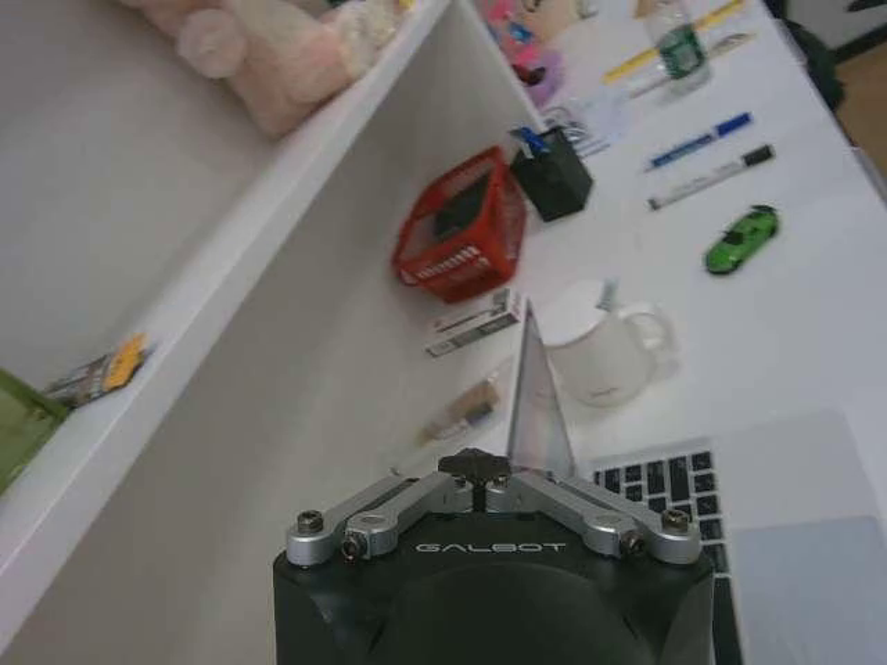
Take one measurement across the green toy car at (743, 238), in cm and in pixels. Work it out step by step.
Physical size ≈ 8.6 cm
Endpoints: (708, 270), (775, 210)
Size in the image = √((775 - 708)² + (270 - 210)²) = 90 px
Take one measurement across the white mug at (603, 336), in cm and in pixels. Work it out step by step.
Physical size ≈ 11.6 cm
Endpoints: (569, 289), (642, 388)
Size in the image = √((642 - 569)² + (388 - 289)²) = 123 px
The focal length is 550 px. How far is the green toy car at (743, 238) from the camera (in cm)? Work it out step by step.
Depth = focal length · physical size / size in the image = 550 · 8.6 / 90 = 52.6 cm
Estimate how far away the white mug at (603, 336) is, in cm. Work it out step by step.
Depth = focal length · physical size / size in the image = 550 · 11.6 / 123 = 51.9 cm
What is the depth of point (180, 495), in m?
0.493
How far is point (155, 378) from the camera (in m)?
0.266
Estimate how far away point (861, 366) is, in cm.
40.7
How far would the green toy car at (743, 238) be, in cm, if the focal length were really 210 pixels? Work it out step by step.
Depth = focal length · physical size / size in the image = 210 · 8.6 / 90 = 20.1 cm
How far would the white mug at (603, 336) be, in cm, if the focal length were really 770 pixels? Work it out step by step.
Depth = focal length · physical size / size in the image = 770 · 11.6 / 123 = 72.6 cm
